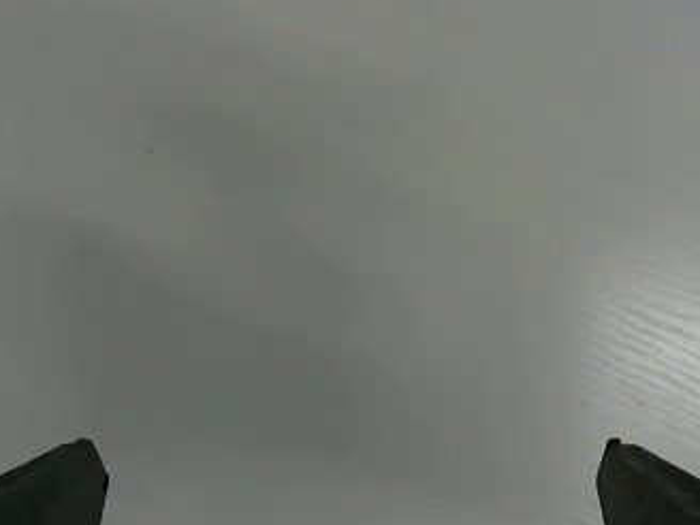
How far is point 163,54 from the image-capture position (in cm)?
27.5

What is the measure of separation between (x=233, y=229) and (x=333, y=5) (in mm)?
75

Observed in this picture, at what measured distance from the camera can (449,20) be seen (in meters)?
0.259

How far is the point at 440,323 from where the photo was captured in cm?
25.8

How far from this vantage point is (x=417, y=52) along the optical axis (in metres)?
0.261

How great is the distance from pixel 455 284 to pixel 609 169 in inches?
2.24

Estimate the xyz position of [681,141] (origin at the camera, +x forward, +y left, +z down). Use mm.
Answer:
(246, -97, -35)

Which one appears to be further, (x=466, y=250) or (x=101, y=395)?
(x=101, y=395)

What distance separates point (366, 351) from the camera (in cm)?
26.3

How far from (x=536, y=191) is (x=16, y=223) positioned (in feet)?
0.557

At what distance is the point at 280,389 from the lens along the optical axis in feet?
0.877

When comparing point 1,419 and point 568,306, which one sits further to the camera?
point 1,419

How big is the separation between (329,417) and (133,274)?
79mm

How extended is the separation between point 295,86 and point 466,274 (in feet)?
0.258

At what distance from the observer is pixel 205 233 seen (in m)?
0.272

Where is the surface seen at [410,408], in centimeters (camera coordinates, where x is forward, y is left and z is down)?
(26.0, -1.9, 4.6)

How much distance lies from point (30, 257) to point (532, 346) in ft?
0.546

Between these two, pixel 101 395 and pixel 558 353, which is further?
pixel 101 395

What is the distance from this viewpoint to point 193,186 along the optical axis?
273mm

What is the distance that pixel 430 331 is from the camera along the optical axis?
25.9cm

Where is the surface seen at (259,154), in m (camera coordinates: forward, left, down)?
(0.269, 0.028, -0.033)
